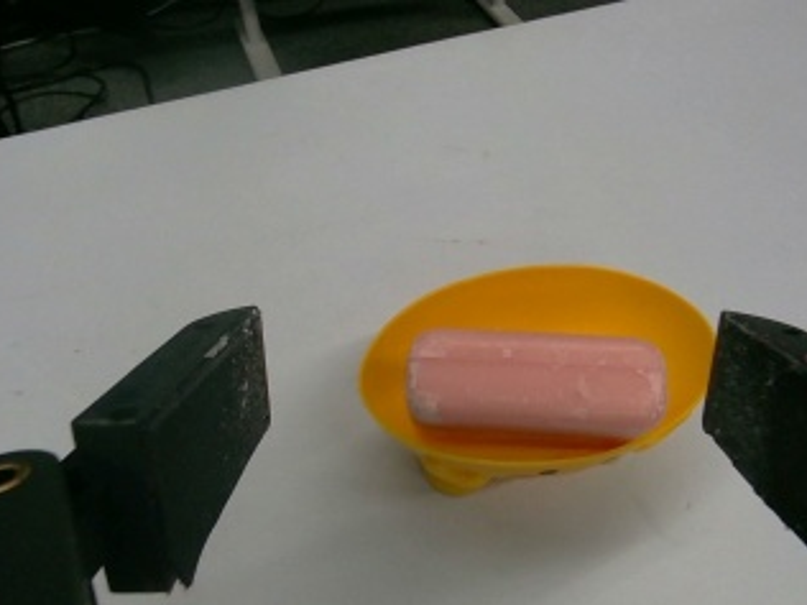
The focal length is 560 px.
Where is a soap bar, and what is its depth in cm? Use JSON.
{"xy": [537, 384], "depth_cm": 15.9}
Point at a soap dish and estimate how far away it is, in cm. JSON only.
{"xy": [662, 317], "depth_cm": 20.5}
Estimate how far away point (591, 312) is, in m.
0.214
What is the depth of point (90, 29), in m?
1.488
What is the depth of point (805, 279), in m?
0.291
